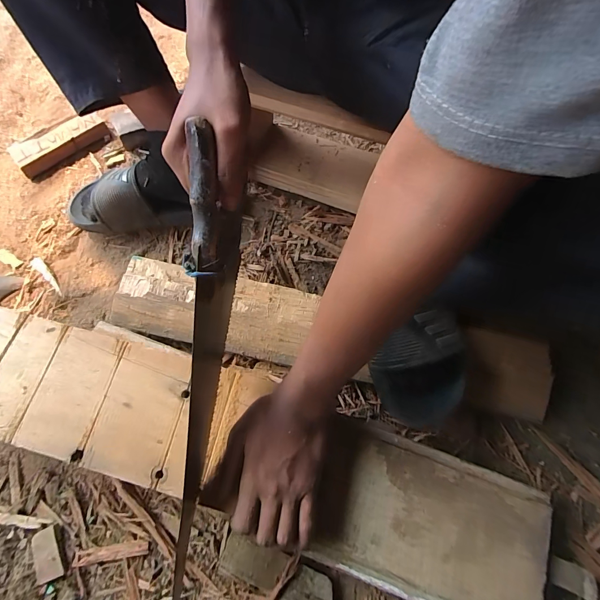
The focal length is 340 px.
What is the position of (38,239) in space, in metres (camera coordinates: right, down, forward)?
(-0.418, -0.098, 0.505)

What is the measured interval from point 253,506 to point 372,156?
1.824 ft

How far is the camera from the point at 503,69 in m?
0.107

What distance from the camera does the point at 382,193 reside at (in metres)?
0.175

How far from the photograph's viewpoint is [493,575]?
362 mm

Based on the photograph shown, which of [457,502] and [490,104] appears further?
[457,502]

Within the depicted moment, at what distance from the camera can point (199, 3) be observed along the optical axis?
227mm

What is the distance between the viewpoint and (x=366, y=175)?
61.1 cm

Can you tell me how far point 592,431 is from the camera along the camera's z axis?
18.53 inches

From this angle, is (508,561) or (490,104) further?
(508,561)

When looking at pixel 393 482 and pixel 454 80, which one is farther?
pixel 393 482

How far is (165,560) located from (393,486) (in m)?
0.264

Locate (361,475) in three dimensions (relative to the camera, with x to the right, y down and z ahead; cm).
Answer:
(6.3, 18.4, 38.1)

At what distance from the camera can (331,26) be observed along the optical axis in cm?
30.3

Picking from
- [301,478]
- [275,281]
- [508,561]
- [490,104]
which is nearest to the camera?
[490,104]

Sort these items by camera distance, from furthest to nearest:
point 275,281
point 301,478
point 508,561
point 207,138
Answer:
point 275,281
point 508,561
point 301,478
point 207,138

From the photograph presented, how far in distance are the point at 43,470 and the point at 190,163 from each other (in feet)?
1.368

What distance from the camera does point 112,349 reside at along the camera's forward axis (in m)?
0.374

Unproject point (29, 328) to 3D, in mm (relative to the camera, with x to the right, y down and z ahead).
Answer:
(-313, 32, 374)

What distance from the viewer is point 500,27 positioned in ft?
0.327

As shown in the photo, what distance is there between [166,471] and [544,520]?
38.6 cm

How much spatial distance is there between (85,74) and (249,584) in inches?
23.35

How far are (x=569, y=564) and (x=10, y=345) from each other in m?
0.633
